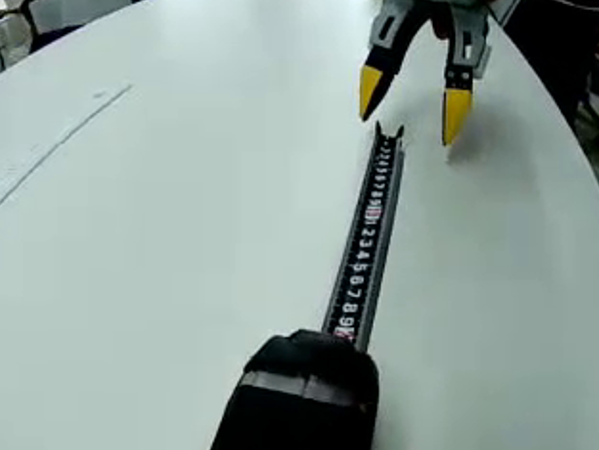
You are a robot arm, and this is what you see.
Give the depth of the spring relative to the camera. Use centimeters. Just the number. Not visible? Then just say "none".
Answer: none
Find the distance between the surface at x=75, y=94 and the camera. Use centimeters. Just the number.
Answer: 52.7
At which pixel can you see the blade, and how far away, in centimeters? Not visible? Then just say "none".
Answer: x=366, y=234, 26.0 centimeters
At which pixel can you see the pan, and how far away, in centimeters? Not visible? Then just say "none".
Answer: none
